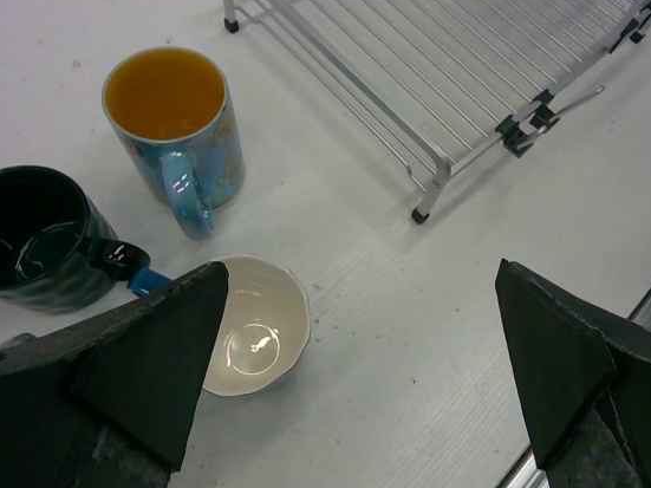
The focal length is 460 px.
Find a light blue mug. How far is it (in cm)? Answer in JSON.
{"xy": [167, 101], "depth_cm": 35.4}
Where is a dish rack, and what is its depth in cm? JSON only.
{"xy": [448, 36], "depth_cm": 54.7}
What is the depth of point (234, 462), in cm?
33.2
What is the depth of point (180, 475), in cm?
32.3
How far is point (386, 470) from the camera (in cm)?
34.5
